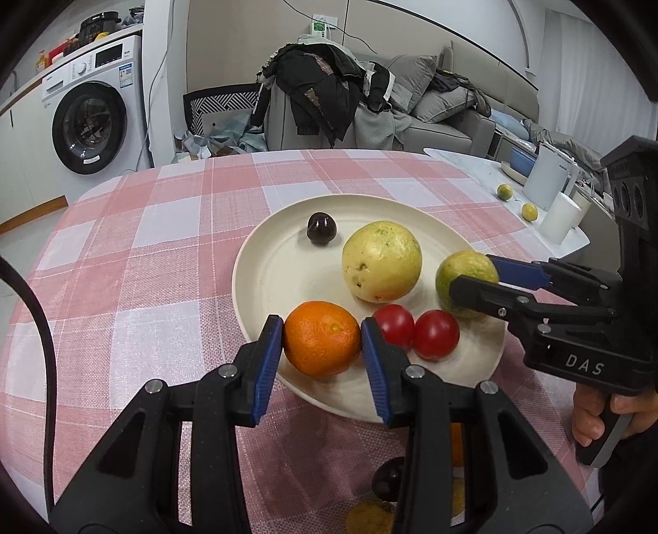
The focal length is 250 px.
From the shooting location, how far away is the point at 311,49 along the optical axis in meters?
0.784

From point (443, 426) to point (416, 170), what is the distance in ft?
1.311

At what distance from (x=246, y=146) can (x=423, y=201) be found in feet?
4.222

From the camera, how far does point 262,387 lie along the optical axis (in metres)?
0.077

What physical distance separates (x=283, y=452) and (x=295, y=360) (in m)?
0.054

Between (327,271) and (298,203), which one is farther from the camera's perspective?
(298,203)

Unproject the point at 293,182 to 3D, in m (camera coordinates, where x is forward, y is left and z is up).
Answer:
(0.298, 0.036, 0.092)

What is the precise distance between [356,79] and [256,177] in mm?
974

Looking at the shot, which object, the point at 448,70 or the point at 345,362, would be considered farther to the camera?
the point at 448,70

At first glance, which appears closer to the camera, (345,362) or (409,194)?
(345,362)

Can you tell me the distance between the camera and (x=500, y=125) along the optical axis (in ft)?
4.490

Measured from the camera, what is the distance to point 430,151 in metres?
0.779

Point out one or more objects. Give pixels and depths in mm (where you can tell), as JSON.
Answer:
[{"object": "yellow guava", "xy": [381, 261], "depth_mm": 140}, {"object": "yellowish fruit", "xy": [370, 520]}, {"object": "dark fruit", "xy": [389, 479]}, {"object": "cream plate", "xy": [272, 263], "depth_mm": 185}, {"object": "dark plum", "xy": [322, 228], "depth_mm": 201}]

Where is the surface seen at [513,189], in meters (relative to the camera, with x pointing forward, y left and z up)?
(0.687, -0.682, 0.244)

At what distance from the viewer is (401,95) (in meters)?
1.107

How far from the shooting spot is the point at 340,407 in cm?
10.7

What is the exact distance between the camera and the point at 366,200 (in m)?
0.234

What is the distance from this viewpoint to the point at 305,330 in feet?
0.366
